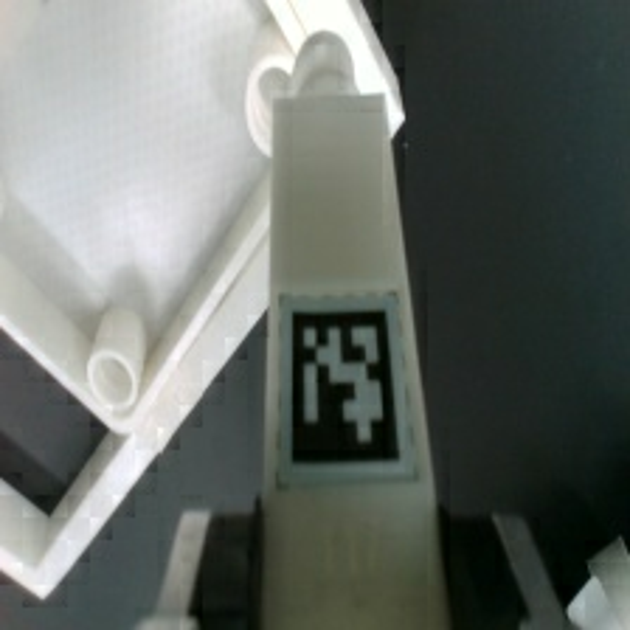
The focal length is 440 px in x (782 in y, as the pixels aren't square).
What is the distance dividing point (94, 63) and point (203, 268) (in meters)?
0.094

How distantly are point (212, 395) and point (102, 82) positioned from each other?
154mm

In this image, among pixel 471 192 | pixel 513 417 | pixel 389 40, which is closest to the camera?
pixel 389 40

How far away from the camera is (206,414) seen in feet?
1.186

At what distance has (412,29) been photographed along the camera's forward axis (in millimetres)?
251

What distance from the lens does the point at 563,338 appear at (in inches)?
13.51

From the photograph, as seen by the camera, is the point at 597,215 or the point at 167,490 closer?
the point at 597,215

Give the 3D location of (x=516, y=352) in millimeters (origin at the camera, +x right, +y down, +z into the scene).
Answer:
(153, 19, 347)

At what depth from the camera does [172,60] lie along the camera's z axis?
0.818 feet

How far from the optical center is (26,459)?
1.246 ft

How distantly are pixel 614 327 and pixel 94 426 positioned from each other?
16.26 inches

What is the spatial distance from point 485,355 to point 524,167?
0.094 metres

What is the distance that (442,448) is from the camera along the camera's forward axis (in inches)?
15.23

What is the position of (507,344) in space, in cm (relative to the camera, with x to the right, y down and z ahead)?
(14.5, 1.5, 34.4)

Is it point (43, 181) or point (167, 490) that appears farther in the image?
point (167, 490)

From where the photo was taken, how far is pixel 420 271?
1.032 ft

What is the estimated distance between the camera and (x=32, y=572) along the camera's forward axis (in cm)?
38.7

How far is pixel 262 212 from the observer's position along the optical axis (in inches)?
10.18

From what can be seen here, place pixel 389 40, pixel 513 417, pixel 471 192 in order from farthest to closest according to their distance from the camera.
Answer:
pixel 513 417
pixel 471 192
pixel 389 40

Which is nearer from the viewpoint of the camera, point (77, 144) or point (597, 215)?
point (77, 144)

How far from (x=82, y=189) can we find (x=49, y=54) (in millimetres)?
49

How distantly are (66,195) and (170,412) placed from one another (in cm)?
10.4

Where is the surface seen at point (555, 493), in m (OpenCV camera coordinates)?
(0.219, 0.096, 0.414)
